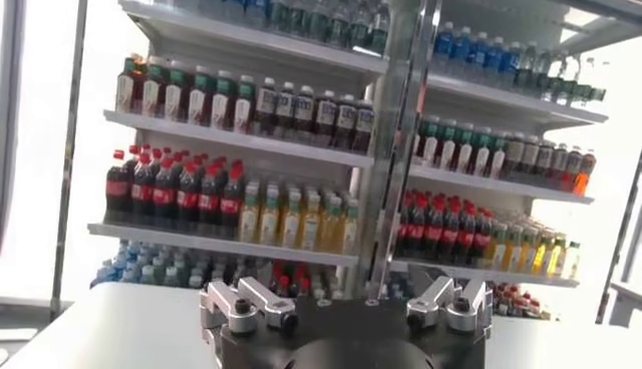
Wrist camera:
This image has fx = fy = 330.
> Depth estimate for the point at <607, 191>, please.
Maybe 185.6 cm.
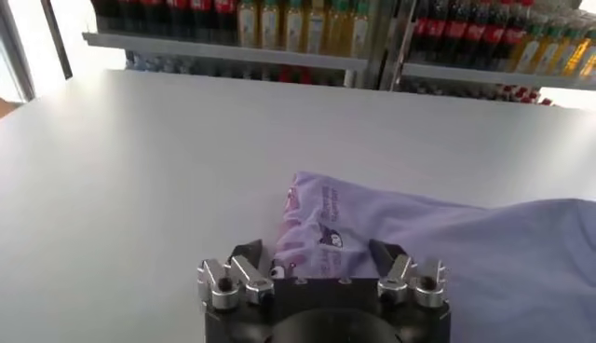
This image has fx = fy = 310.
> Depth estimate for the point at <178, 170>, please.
Maybe 30.7 cm.
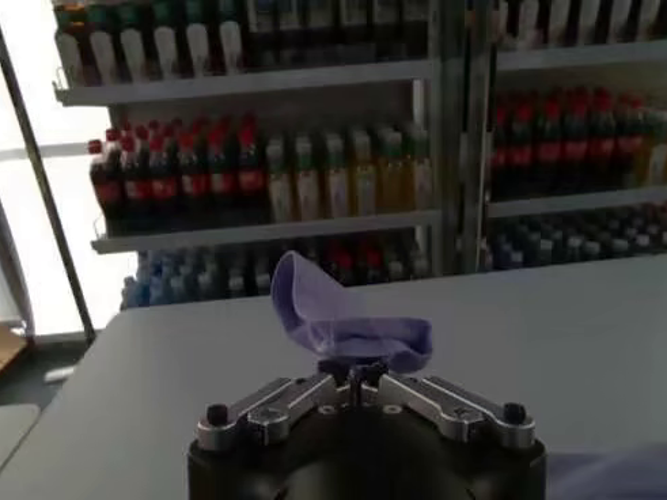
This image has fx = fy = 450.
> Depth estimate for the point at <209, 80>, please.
Maybe 101.3 cm.
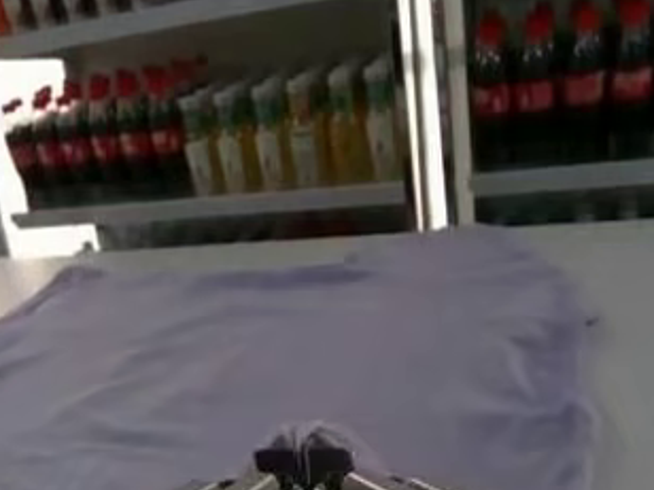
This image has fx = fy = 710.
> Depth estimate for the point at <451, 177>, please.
Maybe 121.2 cm.
